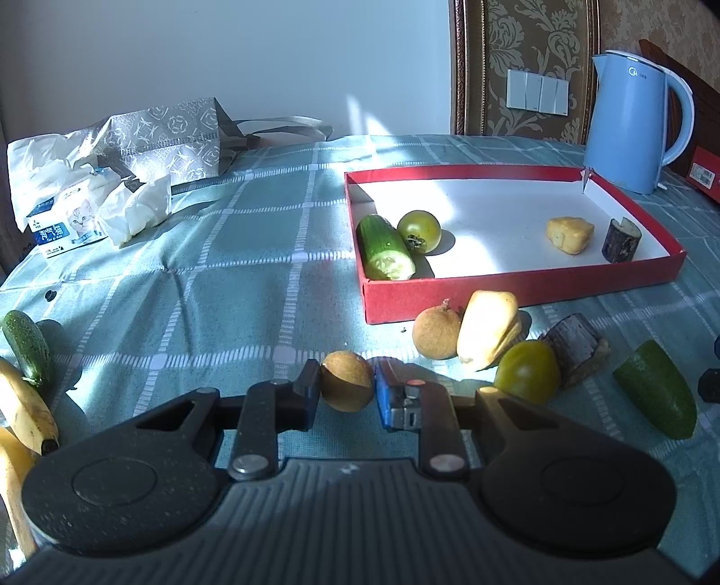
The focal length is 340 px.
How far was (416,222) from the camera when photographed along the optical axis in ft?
0.798

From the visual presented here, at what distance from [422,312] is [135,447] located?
0.521 ft

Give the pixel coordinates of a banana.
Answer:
[27,414]

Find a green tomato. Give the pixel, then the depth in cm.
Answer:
(420, 231), 24.1 cm

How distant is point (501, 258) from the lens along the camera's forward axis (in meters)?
0.251

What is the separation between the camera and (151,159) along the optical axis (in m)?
0.405

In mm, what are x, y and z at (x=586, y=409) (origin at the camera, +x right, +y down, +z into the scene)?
(133, 69, 143)

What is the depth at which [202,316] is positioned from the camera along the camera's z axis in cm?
22.1

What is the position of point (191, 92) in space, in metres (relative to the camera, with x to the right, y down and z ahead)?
(-0.356, -0.438, 0.606)

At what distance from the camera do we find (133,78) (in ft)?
1.823

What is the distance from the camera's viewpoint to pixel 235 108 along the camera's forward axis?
25.43 inches

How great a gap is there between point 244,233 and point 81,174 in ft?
0.857

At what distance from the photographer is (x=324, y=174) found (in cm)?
41.5

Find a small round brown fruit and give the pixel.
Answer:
[347, 380]

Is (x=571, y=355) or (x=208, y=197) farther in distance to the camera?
(x=208, y=197)

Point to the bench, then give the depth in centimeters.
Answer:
(225, 252), 28.5 centimeters

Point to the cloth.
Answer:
(448,377)

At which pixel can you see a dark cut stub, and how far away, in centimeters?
[621,241], 21.9 centimeters

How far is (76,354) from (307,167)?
354 millimetres

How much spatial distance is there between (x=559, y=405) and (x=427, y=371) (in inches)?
3.15

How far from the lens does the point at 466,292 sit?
0.191m

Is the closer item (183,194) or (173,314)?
(173,314)

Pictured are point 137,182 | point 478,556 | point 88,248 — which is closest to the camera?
point 478,556
